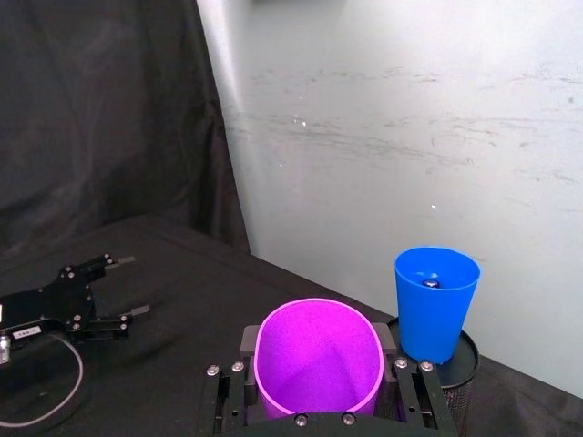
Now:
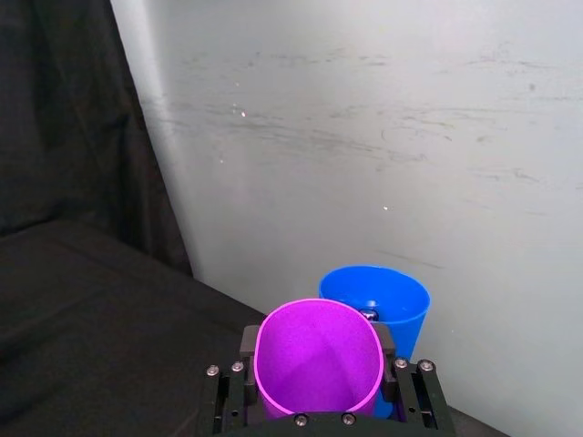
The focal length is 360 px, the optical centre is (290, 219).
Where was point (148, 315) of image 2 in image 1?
[237, 289]
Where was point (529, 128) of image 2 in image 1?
[568, 135]
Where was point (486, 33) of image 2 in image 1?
[530, 54]
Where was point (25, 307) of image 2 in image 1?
[137, 280]
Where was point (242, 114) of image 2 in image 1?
[303, 123]
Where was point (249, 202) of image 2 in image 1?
[305, 202]
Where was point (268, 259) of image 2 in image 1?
[320, 253]
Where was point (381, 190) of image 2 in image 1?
[430, 190]
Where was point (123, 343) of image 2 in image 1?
[221, 309]
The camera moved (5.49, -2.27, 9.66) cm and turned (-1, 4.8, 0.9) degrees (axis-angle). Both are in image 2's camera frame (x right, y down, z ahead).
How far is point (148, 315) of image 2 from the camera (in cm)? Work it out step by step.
Match in image 1: (237, 289)
Lens distortion: small
Corrected for the turn = (237, 289) rotated by (1, -4.8, -0.9) degrees = (207, 285)
Parallax in x = 207 - 148 = 59 px
Pixels from centre = 207 - 290 = -83 px
Depth = (focal length * move right - pixels from centre * move ahead) / parallax = (360 * 5.49 - (-83) * 9.66) / 59 = (1976.4 - (-801.78)) / 59 = 2778.18 / 59 = 47.1 cm
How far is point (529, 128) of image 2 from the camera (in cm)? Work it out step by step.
Match in image 1: (568, 135)
Lens distortion: small
Corrected for the turn = (568, 135) rotated by (1, -4.8, -0.9) degrees = (522, 129)
Parallax in x = 522 - 529 = -7 px, too small to triangulate
Depth: about 45.5 cm
